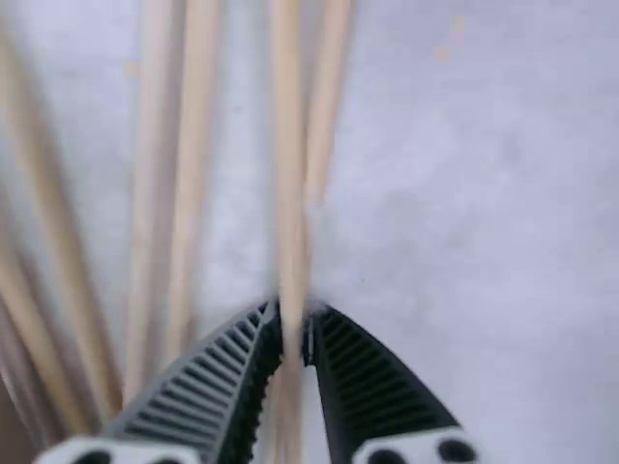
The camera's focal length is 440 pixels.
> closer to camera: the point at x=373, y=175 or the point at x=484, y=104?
the point at x=484, y=104
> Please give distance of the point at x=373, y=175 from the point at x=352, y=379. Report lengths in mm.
58 mm
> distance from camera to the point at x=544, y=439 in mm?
177 mm
